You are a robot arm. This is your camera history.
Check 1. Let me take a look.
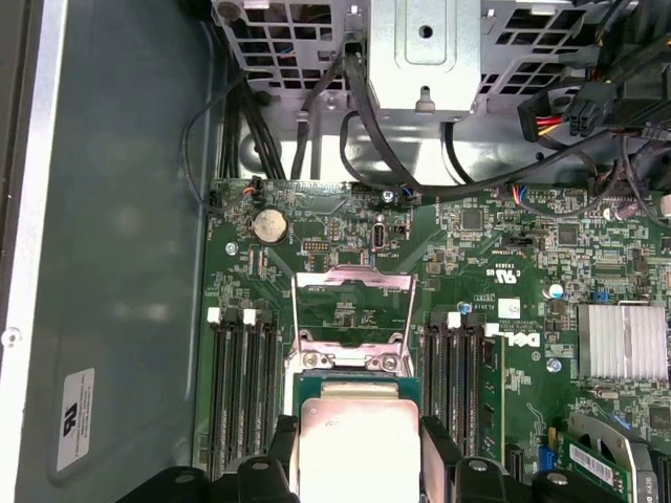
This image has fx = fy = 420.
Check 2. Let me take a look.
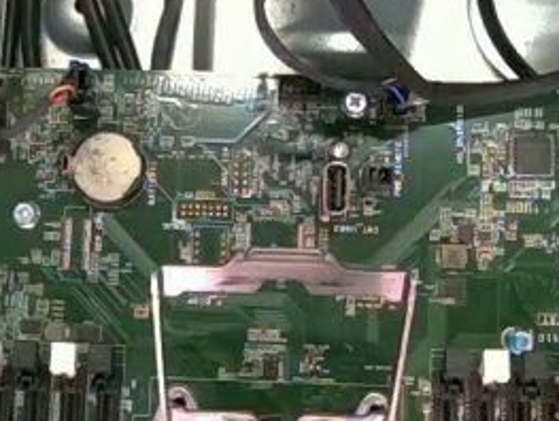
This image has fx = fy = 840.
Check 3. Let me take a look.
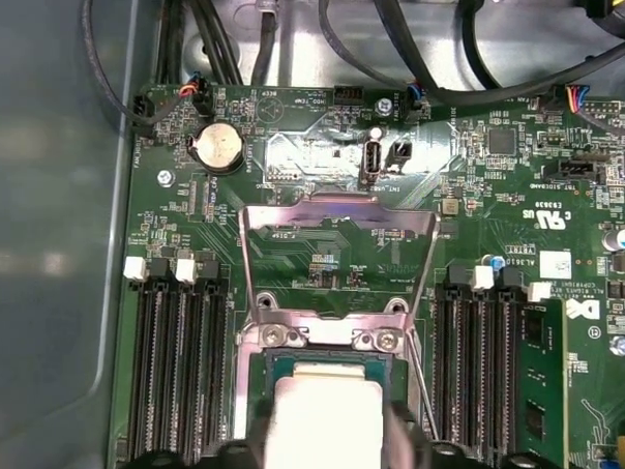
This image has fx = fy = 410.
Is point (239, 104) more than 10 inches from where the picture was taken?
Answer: No
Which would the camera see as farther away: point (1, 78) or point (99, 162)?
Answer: point (99, 162)
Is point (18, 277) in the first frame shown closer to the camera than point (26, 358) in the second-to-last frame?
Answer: Yes
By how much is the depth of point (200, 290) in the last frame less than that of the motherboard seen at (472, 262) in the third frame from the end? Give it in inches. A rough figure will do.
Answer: 3
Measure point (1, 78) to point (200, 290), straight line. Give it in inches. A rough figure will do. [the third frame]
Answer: 4
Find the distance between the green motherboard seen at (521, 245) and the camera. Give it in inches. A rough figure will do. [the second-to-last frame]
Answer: 10
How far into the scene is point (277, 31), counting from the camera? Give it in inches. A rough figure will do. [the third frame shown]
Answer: 8
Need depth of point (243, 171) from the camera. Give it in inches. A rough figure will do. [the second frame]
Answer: 10
